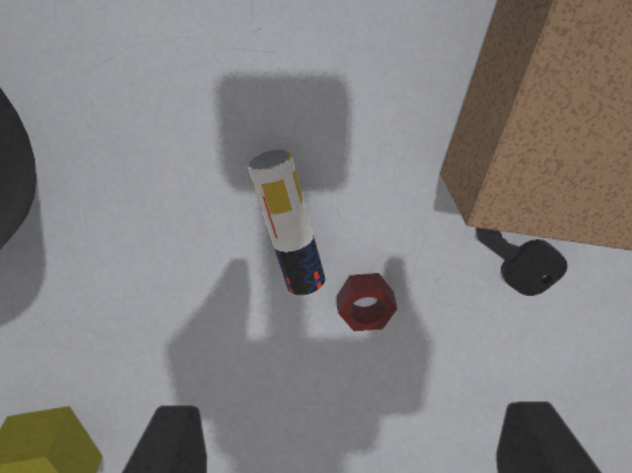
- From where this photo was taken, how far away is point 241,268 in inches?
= 7.8
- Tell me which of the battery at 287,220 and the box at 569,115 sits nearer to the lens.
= box
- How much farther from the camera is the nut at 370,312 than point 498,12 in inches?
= 2.3
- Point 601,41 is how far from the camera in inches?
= 4.8
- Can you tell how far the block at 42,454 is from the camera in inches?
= 8.4
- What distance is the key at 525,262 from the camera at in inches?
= 7.7
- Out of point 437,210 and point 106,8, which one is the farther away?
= point 437,210
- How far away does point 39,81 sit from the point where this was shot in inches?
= 6.3
